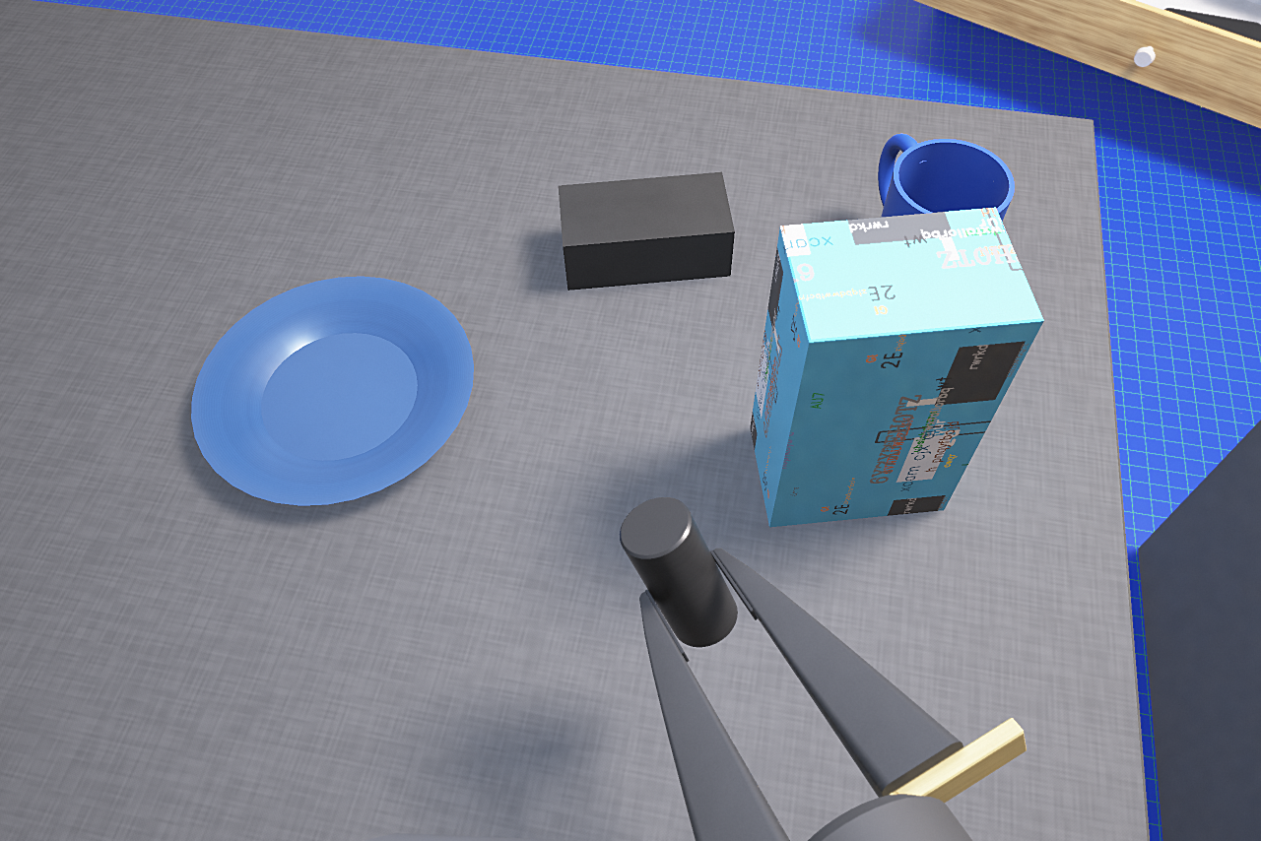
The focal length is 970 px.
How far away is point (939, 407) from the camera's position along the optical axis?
44.8 cm

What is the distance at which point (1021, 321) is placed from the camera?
0.400 meters

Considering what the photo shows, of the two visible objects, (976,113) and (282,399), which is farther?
(976,113)

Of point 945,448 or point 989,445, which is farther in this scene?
point 989,445

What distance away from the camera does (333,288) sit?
619 millimetres

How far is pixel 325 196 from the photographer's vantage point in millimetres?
687

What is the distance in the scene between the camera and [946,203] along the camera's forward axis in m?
0.612

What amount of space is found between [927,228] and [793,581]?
19.8 centimetres

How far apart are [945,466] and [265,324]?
0.413 meters

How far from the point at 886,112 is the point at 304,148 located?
1.412 ft

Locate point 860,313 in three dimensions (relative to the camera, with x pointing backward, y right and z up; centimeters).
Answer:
(-40.3, 9.5, 4.4)

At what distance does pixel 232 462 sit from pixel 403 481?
0.315 ft

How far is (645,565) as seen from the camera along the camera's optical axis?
1.193 ft

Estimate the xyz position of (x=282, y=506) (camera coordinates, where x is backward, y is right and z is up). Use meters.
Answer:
(-0.551, -0.197, -0.049)

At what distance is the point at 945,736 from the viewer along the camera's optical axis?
11.69 inches

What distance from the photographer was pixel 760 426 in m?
0.536

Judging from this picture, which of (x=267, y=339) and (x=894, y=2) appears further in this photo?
(x=894, y=2)
